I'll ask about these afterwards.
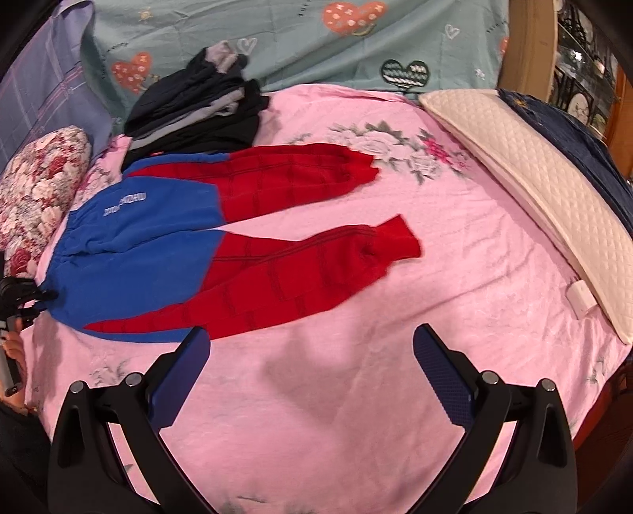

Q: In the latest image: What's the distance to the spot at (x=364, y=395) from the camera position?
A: 16.8 cm.
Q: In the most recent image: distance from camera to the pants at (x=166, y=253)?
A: 26.0 cm.
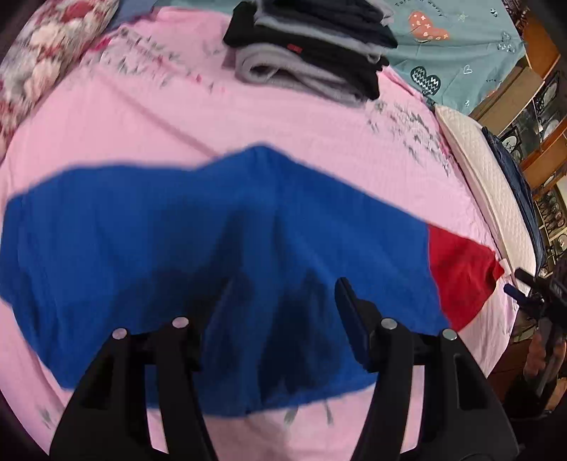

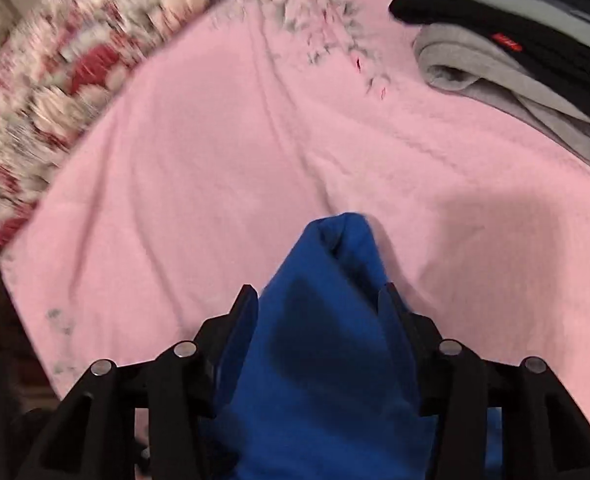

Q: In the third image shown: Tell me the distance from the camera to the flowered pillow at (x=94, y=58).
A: 26.8 cm.
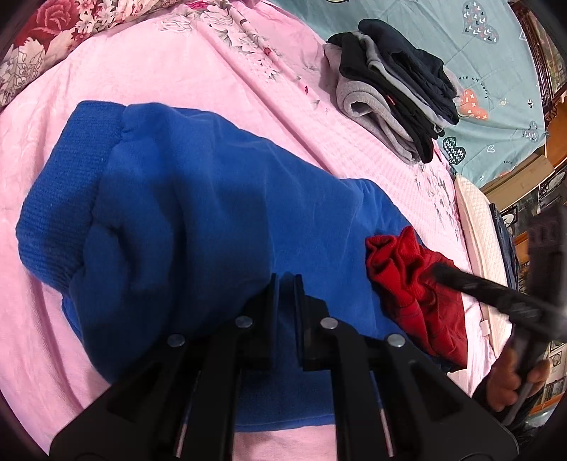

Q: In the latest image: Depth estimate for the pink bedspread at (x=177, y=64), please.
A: 15.7 cm.
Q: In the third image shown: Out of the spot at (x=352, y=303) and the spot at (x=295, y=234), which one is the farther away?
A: The spot at (x=295, y=234).
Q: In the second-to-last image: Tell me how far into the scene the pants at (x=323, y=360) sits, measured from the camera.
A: 15.4 cm.
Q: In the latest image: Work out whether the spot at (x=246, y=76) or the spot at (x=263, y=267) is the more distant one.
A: The spot at (x=246, y=76).
